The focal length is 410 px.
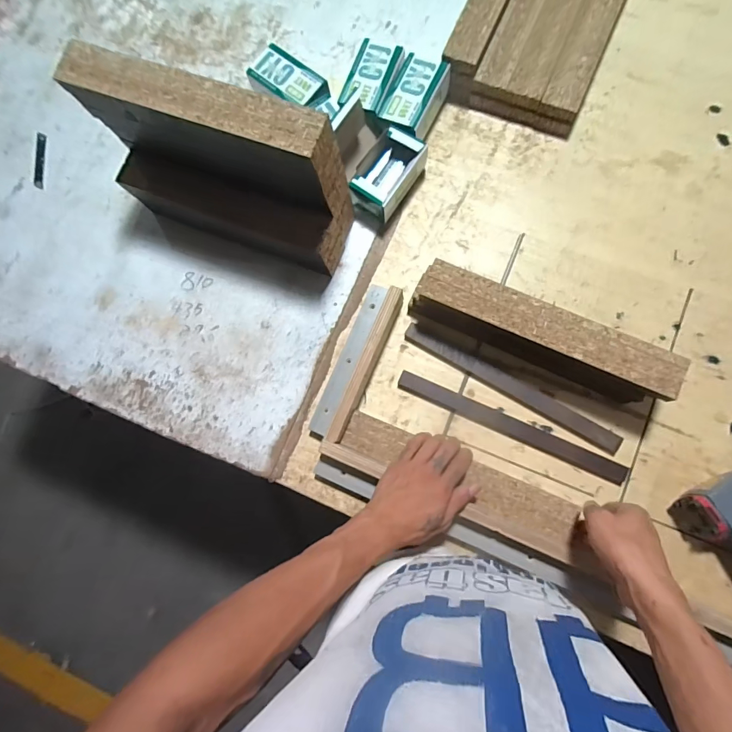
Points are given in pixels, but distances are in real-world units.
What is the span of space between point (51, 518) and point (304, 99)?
1528 millimetres

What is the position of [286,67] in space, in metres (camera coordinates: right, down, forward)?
(-0.113, -0.427, 0.593)

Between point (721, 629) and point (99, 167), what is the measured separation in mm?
1040

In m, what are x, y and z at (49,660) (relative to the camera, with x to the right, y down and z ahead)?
(-1.009, 0.941, 1.291)

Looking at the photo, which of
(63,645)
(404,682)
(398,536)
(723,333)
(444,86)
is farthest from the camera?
(63,645)

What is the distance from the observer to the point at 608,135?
0.581m

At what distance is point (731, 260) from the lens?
53.8 cm

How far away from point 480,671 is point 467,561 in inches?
6.59

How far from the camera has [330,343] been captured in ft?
1.904

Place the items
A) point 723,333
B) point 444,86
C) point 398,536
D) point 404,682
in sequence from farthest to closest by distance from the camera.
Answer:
point 444,86, point 723,333, point 398,536, point 404,682

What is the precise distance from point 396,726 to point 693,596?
0.499 meters

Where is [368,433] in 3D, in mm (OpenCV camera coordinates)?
(3, 90, 536)

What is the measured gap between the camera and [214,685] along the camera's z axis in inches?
11.59

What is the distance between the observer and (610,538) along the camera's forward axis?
0.379 meters

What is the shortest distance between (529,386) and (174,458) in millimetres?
1367

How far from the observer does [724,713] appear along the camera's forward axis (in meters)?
0.285

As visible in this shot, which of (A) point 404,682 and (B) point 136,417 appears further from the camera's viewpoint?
(B) point 136,417

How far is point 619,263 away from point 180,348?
2.061 feet

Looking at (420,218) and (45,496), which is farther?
(45,496)

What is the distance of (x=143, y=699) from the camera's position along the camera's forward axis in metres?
0.267

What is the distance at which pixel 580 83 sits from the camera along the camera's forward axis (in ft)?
1.814

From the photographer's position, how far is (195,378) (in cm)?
58.8
